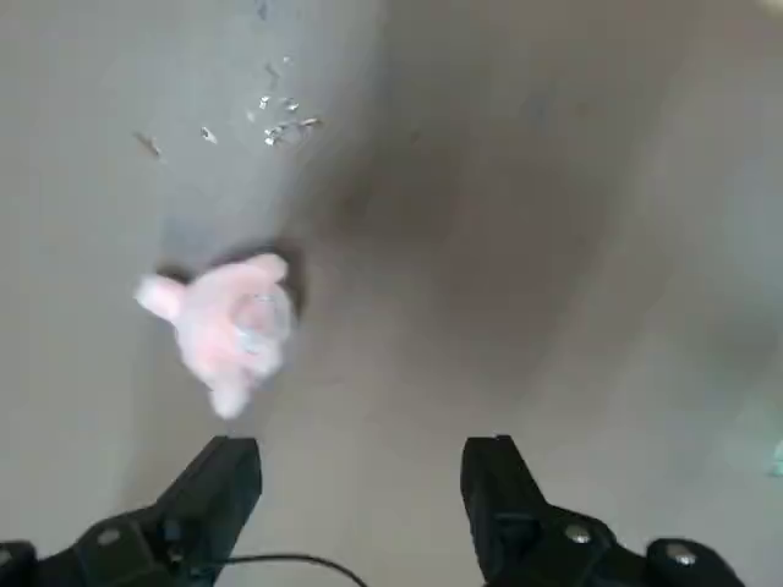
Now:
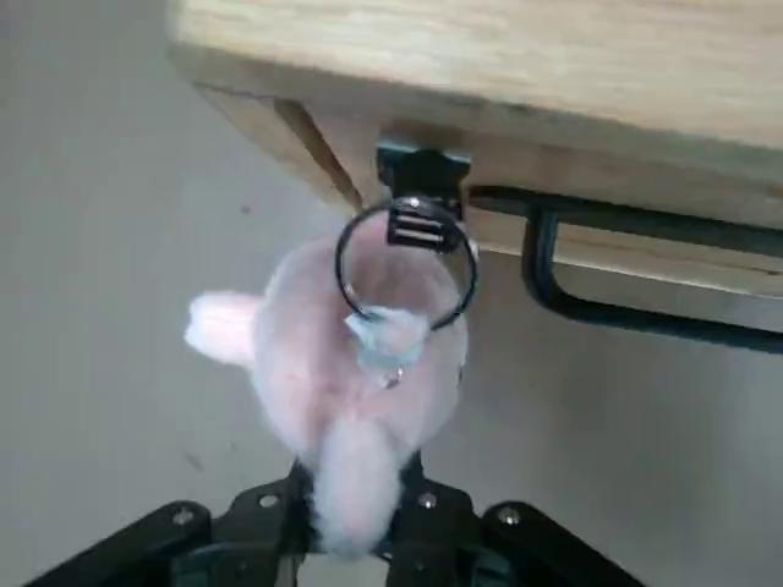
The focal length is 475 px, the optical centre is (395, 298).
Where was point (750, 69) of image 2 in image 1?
out of view
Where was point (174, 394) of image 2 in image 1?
[121, 37]
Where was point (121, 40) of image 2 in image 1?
out of view
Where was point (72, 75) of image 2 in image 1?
out of view
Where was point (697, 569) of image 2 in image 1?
[678, 326]
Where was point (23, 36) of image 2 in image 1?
out of view
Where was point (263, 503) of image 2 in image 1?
on the gripper
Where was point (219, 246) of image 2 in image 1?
out of view
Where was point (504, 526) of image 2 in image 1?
on the gripper
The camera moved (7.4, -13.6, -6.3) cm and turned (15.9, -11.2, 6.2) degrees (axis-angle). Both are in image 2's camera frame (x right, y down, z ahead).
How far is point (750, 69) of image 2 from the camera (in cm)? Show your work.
Same point in image 1: out of view, so can't triangulate
Depth by eye: about 6.2 cm
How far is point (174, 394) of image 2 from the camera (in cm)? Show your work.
Same point in image 1: (121, 37)
Lens distortion: small
Without the rotation = (121, 37) rotated by (-15.9, 11.2, -6.2) degrees = (237, 224)
Parallax in y = 224 - 394 = -170 px
Pixels from centre = 224 - 298 = -74 px
Depth = (focal length * move down - pixels from centre * move ahead) / parallax = (475 * (-13.6) - (-74) * (-6.3)) / (-170) = (-6460 - 466.2) / (-170) = -6926.2 / (-170) = 40.7 cm
